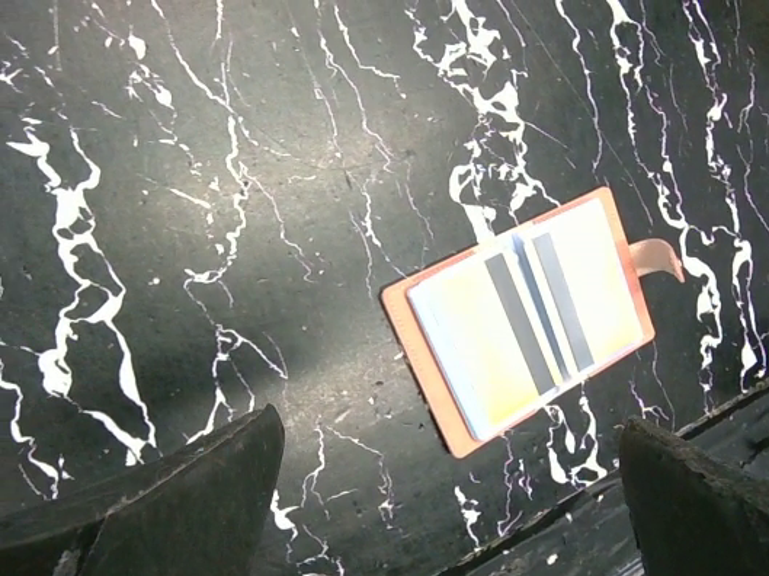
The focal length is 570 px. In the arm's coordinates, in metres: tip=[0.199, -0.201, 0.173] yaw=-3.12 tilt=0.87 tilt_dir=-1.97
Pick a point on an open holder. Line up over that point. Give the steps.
Open holder: at (635, 284)
Going straight down, the gripper lands at: (319, 361)
Offset right in the image: about 0.198 m
Offset up in the image: about 0.041 m
Image right, in the arm's axes = (cos(yaw), sin(yaw)) = (cos(-3.12), sin(-3.12)) = (-1.000, -0.022)
Image up, in the arm's axes = (-sin(yaw), cos(yaw)) = (0.022, -1.000)
Move = offset right * image right + offset up * image up = 0.198 * (-1.000, -0.022) + 0.041 * (0.022, -1.000) = (-0.197, -0.045) m
New position = tip + move = (0.199, -0.201) + (-0.197, -0.045) = (0.002, -0.246) m
Length of the move = sqrt((-0.197)^2 + (-0.045)^2) = 0.202 m
Lined up to begin with (within 0.02 m)? 0.202 >= 0.02, so no
